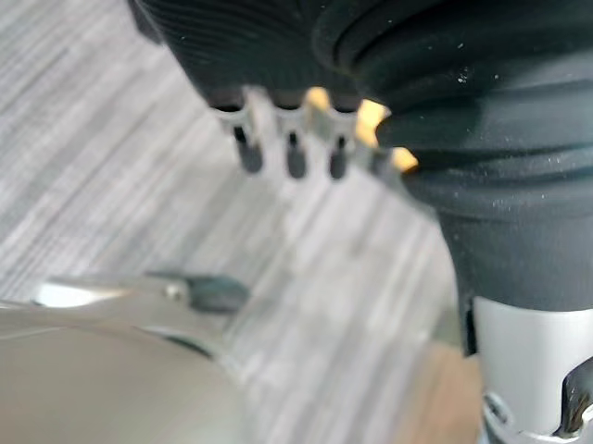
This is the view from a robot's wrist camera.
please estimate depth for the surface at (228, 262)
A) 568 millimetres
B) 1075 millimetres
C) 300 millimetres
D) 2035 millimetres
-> A) 568 millimetres
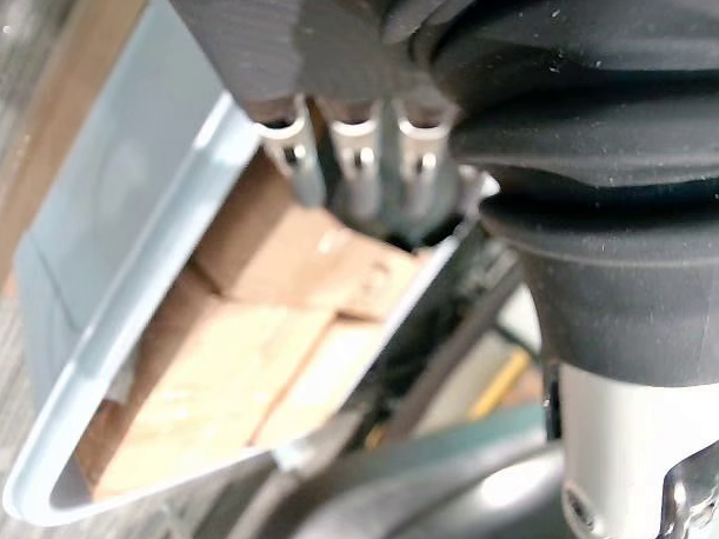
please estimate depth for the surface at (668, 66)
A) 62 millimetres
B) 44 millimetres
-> B) 44 millimetres
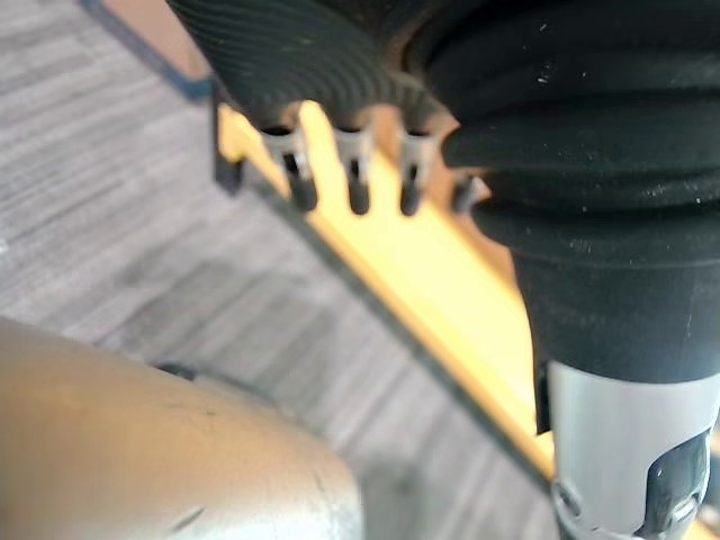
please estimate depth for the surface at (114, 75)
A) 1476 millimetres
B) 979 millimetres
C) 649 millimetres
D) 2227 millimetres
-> C) 649 millimetres
